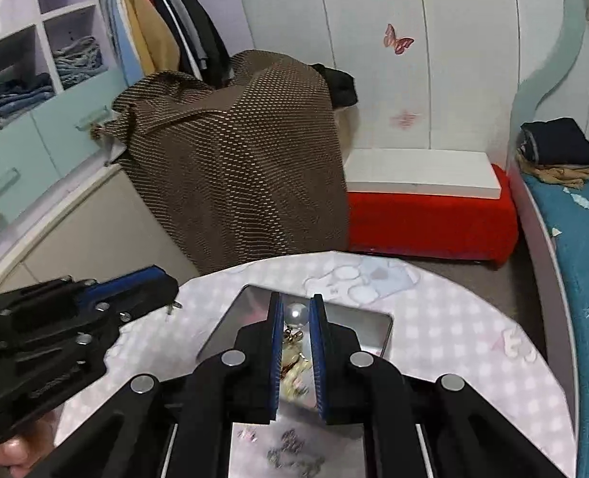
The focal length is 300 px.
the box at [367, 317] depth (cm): 23.5
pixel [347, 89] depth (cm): 102.0
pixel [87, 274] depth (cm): 69.8
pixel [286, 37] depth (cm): 105.0
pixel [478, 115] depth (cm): 98.3
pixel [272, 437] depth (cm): 22.2
